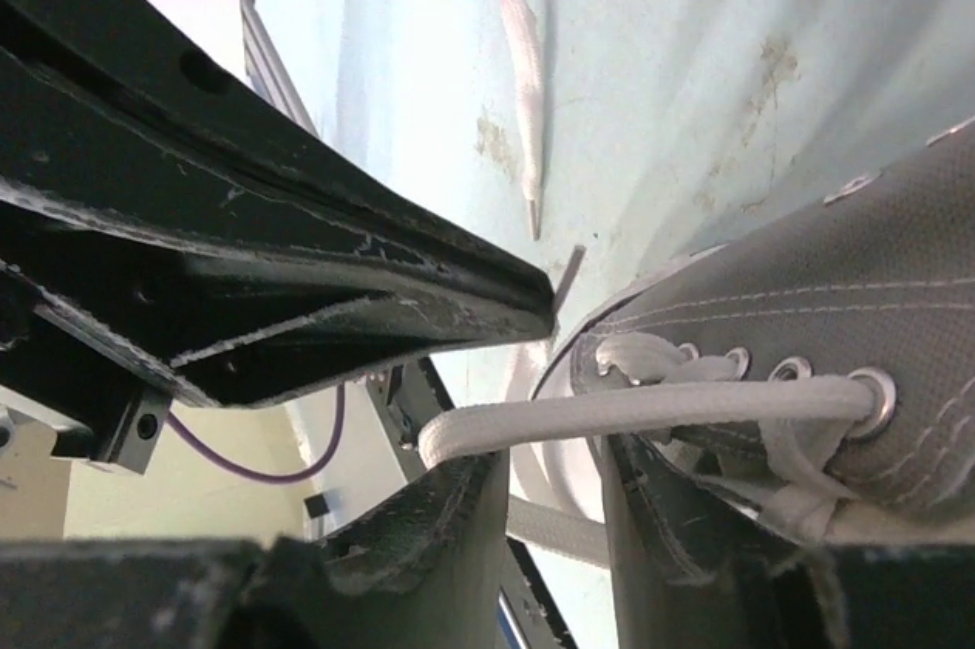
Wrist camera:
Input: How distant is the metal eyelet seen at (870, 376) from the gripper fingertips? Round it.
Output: Roughly 0.08 metres
